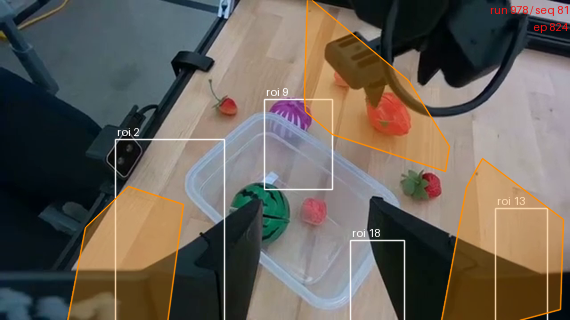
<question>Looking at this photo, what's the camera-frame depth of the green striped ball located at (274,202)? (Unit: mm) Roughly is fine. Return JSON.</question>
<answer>{"value_mm": 270}</answer>
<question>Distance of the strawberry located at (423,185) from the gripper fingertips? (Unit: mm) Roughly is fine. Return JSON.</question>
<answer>{"value_mm": 270}</answer>
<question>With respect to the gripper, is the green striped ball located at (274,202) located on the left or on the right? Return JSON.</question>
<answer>{"value": "left"}</answer>
